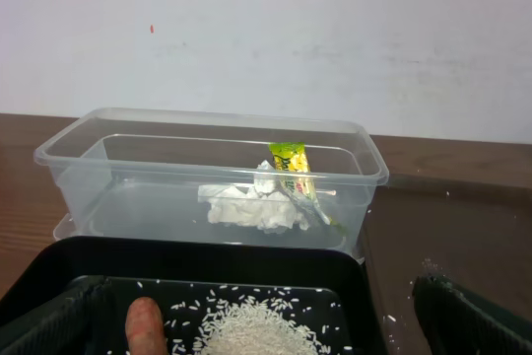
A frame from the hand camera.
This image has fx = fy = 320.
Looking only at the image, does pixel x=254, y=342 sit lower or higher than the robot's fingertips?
Lower.
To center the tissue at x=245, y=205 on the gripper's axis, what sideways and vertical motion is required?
Left: 0.016 m / down: 0.080 m.
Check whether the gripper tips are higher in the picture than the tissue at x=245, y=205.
No.
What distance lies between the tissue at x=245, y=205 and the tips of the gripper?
0.199 m.
